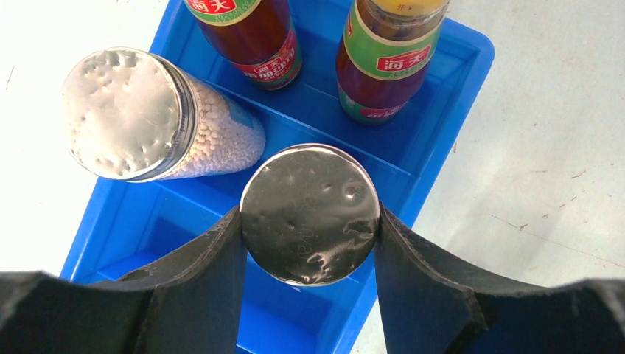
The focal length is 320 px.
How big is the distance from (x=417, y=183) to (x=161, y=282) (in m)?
0.159

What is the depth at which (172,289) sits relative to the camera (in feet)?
0.197

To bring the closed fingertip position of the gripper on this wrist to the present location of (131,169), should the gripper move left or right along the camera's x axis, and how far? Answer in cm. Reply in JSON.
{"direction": "left", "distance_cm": 7.6}

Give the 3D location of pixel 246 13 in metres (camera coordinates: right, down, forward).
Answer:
(-0.032, -0.077, 0.149)

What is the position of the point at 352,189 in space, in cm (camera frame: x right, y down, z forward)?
(1.5, 0.5, 12.5)

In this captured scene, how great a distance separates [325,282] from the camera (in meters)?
0.128

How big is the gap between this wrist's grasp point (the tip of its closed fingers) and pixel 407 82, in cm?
7.7

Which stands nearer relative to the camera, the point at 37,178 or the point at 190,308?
the point at 190,308

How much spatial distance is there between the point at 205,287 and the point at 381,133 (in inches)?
8.64

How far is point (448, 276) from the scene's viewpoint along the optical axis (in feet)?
0.235

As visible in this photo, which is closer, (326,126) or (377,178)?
(377,178)

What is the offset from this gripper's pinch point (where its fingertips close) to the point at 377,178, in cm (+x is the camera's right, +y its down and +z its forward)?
(5.1, -1.6, 9.9)

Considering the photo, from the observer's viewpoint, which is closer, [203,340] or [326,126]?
[203,340]

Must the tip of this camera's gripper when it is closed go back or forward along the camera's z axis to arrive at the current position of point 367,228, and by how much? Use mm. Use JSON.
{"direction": "back", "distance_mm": 24}

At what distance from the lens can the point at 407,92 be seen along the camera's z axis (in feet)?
0.544

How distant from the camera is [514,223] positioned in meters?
0.269

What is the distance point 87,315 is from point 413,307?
0.242ft

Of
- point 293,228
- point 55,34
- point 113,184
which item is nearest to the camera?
point 293,228

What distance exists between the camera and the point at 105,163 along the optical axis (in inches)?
5.27

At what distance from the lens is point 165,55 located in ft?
0.675

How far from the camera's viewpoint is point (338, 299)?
275mm

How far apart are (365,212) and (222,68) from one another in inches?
8.30

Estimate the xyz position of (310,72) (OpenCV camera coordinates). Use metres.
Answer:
(-0.004, -0.090, 0.274)

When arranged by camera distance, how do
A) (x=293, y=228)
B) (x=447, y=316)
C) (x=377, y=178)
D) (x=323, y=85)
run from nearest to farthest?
(x=447, y=316), (x=293, y=228), (x=377, y=178), (x=323, y=85)

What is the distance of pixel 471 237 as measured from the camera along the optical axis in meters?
0.273

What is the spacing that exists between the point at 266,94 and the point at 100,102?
15.6cm
